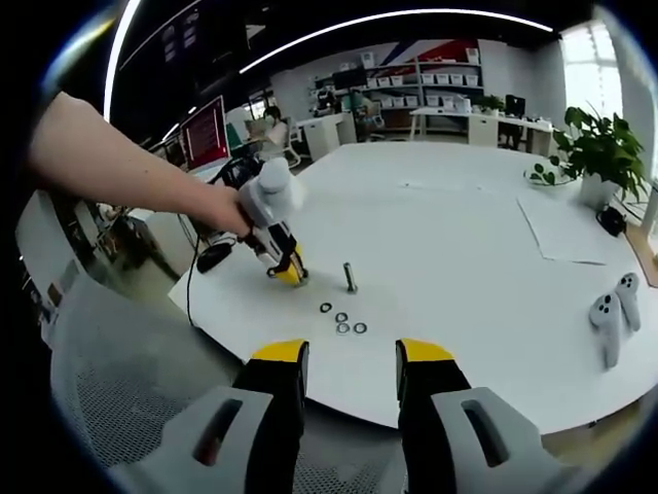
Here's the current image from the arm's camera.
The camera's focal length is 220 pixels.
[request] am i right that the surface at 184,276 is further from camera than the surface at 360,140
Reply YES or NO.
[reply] NO
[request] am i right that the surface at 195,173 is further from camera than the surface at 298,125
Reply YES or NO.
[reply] NO
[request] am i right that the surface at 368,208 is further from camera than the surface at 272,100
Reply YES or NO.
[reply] NO
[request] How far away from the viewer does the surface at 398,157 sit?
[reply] 82.3 cm
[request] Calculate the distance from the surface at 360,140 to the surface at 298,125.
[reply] 125.1 cm
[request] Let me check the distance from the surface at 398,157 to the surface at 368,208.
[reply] 42.2 cm
